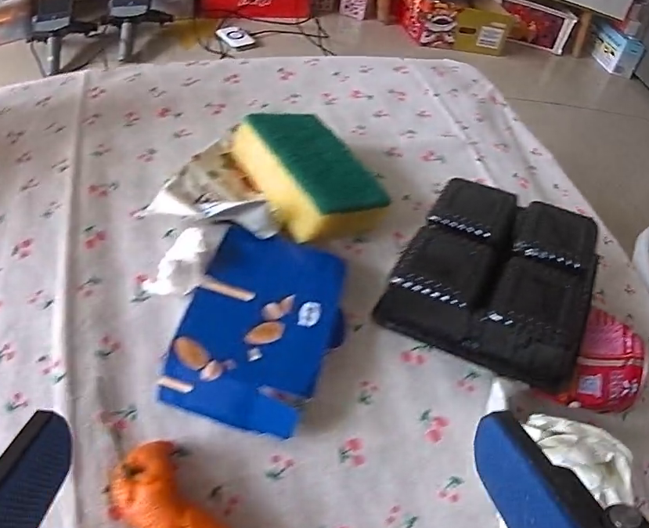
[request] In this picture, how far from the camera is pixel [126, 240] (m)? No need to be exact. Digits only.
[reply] 0.26
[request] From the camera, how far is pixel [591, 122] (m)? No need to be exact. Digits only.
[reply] 1.12
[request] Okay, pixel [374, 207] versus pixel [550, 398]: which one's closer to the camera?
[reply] pixel [550, 398]
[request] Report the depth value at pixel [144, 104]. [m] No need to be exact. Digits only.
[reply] 0.33
